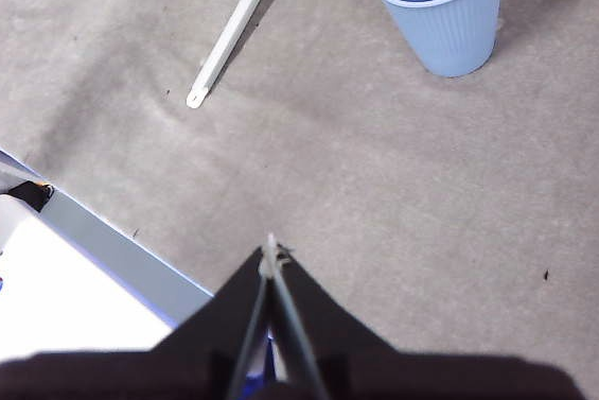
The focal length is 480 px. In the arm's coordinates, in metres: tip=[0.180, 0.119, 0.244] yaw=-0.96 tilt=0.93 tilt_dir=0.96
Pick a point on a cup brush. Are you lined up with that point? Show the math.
Cup brush: pixel (241, 13)
Where the gripper would land if lowered vertically: (417, 366)
Offset right in the picture ≈ -0.128 m
Offset up in the picture ≈ 0.335 m
Picture right, in the arm's axes = (cos(yaw), sin(yaw)) = (cos(-0.96), sin(-0.96)) = (0.574, -0.819)
Picture up, in the arm's axes = (-sin(yaw), cos(yaw)) = (0.819, 0.574)
Move = offset right × picture right + offset up × picture up = -0.128 × (0.574, -0.819) + 0.335 × (0.819, 0.574) = (0.201, 0.297) m
New position = tip + move = (0.180, 0.119) + (0.201, 0.297) = (0.381, 0.416) m
Length of the move = √(0.201² + 0.297²) = 0.359 m
Lined up (within 0.02 m)? 0.359 ≥ 0.02, so no
